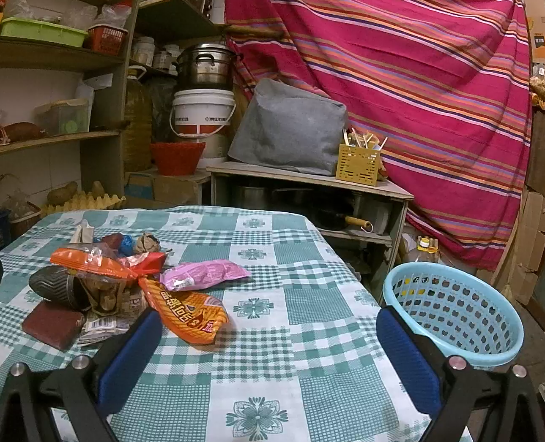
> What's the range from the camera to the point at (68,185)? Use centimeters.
Its depth is about 80.7 cm.
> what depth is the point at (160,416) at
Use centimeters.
Approximately 15.0 cm.
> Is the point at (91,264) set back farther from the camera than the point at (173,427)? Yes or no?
Yes.
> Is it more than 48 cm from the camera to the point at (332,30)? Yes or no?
Yes.
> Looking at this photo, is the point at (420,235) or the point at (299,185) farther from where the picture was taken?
It would be the point at (420,235).
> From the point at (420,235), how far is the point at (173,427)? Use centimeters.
About 145.6 cm apart.
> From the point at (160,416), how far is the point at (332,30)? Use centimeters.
~145.4 cm
